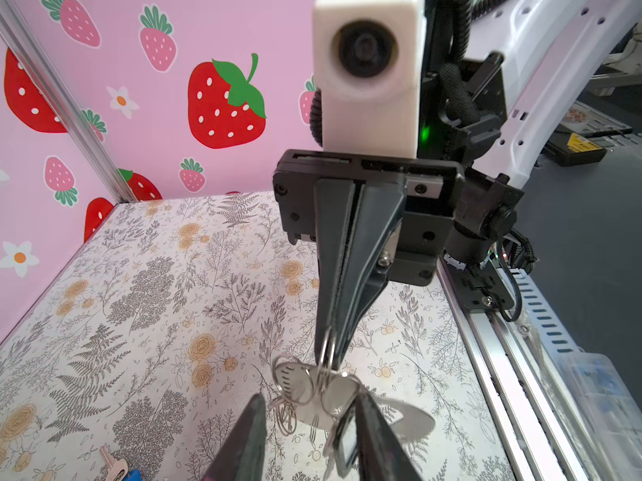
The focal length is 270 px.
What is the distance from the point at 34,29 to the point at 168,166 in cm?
30.7

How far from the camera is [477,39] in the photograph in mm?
246

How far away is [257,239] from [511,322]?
43.8cm

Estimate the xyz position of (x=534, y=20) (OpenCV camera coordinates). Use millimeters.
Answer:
(173, -167, 233)

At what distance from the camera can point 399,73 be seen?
0.333ft

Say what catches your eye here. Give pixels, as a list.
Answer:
- black-rimmed key (345,441)

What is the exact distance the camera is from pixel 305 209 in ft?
0.528

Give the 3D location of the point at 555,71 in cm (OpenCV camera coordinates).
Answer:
(24.6, -16.6, 30.0)

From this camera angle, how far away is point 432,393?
0.323m

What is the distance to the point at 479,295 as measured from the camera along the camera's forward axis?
1.314 ft

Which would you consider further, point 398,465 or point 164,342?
point 164,342

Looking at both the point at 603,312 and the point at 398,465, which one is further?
the point at 603,312

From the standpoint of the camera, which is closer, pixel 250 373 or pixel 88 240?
pixel 250 373

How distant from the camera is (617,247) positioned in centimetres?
44.9

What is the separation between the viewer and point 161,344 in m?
0.393

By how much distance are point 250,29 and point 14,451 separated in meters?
0.687

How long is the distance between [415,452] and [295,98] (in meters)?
0.605

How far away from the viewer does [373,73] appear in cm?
10.3
